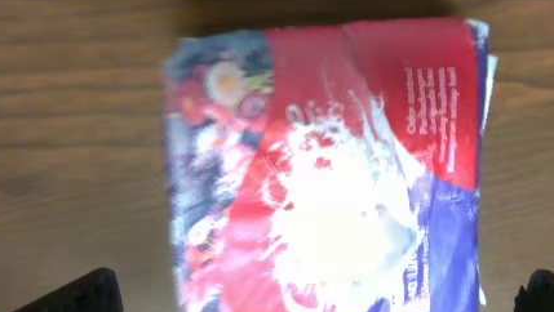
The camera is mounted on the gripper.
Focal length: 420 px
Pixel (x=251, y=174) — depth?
143 millimetres
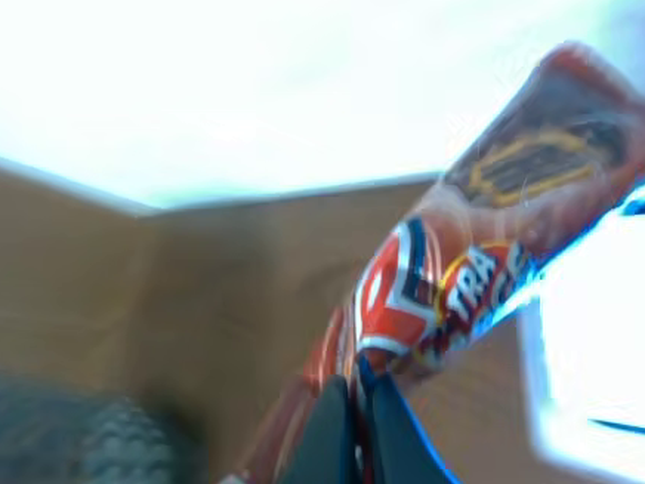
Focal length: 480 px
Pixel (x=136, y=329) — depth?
653 millimetres
